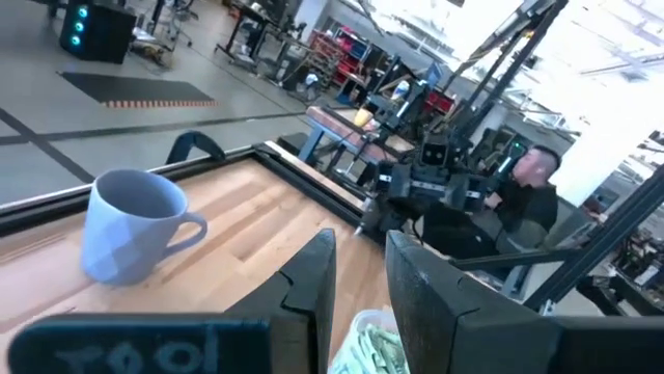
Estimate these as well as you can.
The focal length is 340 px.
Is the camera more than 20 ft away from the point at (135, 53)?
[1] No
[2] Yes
1

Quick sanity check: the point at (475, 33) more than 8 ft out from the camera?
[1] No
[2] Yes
2

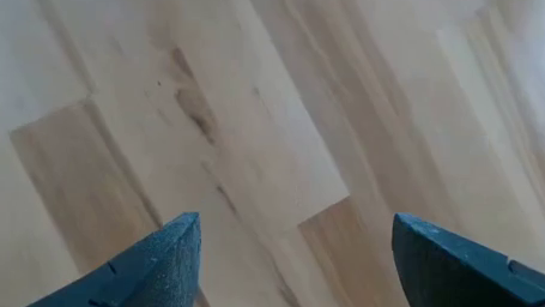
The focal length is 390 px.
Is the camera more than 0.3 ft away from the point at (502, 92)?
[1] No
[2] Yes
2

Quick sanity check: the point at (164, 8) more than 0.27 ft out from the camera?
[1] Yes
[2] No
1

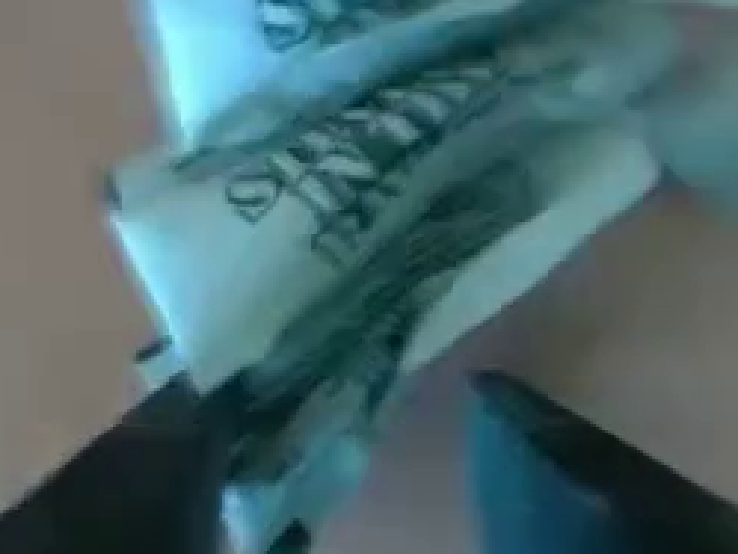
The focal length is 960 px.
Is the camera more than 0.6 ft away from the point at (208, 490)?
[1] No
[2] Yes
1

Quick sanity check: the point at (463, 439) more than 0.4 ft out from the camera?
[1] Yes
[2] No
2

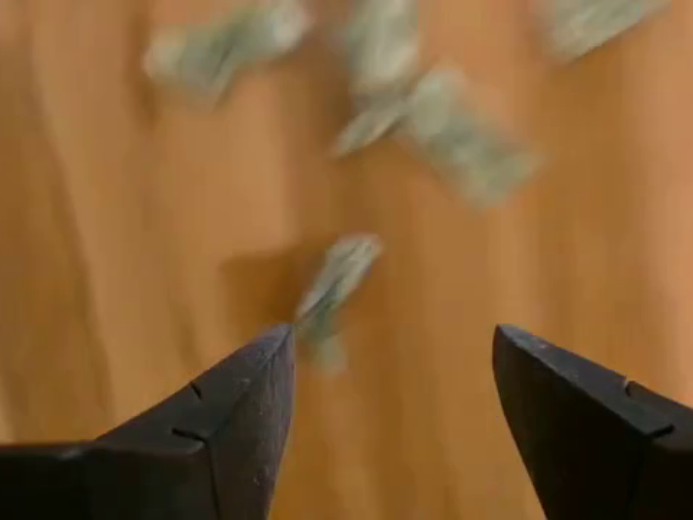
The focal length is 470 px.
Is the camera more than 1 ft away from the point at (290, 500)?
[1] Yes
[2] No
2

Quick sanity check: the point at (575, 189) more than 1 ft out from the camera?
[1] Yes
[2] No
2

